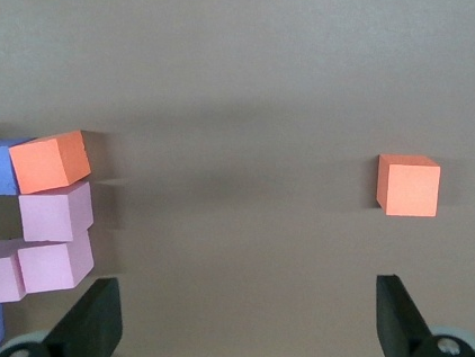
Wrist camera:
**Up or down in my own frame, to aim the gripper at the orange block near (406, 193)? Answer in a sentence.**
To aim directly at the orange block near (406, 193), the end effector must shift, in its own frame, down.

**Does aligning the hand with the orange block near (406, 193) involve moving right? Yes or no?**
yes

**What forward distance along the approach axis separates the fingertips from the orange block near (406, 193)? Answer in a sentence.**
The axial distance from the jaws to the orange block near (406, 193) is 13.4 in.

